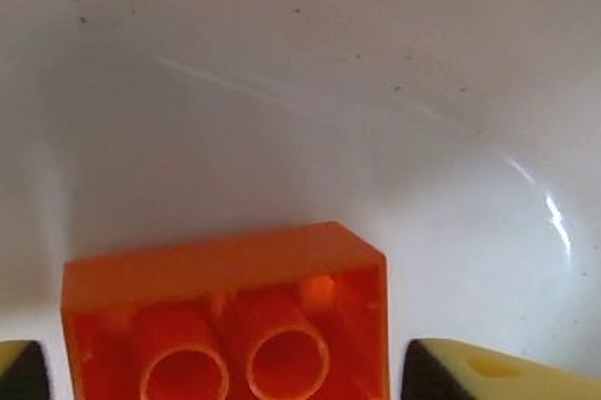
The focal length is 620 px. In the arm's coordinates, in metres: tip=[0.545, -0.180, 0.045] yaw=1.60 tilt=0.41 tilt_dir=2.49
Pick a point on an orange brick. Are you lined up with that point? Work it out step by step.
Orange brick: at (232, 370)
Spot straight below the gripper: (225, 368)
Gap right in the picture: about 0.001 m
Gap up in the picture: about 0.000 m
Picture right, in the arm's axes = (cos(yaw), sin(yaw)) = (cos(1.60), sin(1.60)) = (-0.029, 1.000)
Picture up, in the arm's axes = (-sin(yaw), cos(yaw)) = (-1.000, -0.029)
Move = gap right * picture right + gap up * picture up = 0.001 * (-0.029, 1.000) + 0.000 * (-1.000, -0.029) = (0.000, 0.001) m
New position = tip + move = (0.545, -0.180) + (0.000, 0.001) = (0.545, -0.179) m
Length of the move = sqrt(0.000^2 + 0.001^2) = 0.001 m
Lined up (within 0.02 m)? 0.001 < 0.02, so yes
